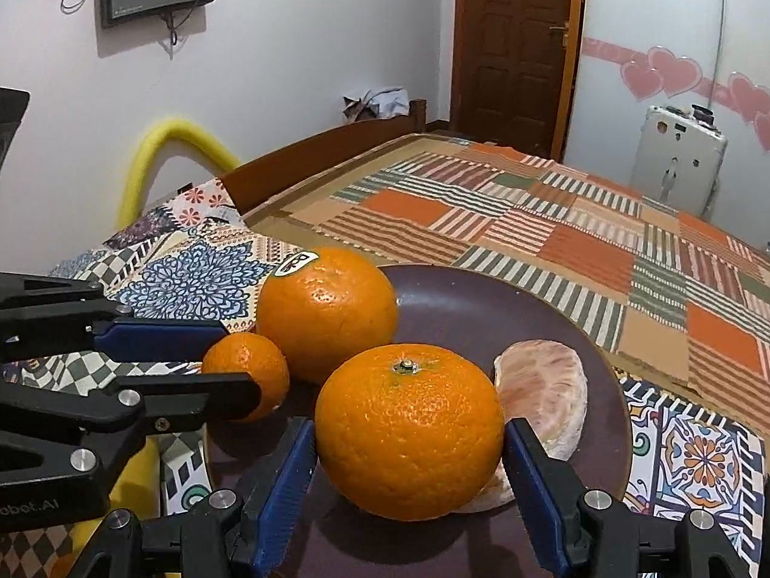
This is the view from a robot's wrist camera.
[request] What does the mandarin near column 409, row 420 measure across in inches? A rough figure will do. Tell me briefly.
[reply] Something like 2 inches.
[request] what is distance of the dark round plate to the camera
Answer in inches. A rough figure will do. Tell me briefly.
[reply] I'd estimate 5 inches.
